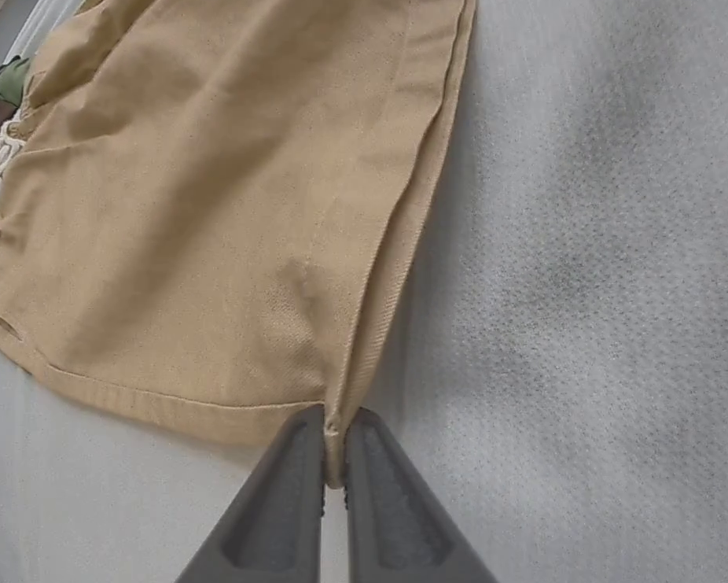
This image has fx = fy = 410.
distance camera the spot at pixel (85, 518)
About 17.1 centimetres
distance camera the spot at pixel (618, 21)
About 8.8 centimetres
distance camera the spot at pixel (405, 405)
About 10.8 centimetres
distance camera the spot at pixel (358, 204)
About 10.6 centimetres
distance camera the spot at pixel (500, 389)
About 9.7 centimetres
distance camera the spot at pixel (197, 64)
About 16.8 centimetres
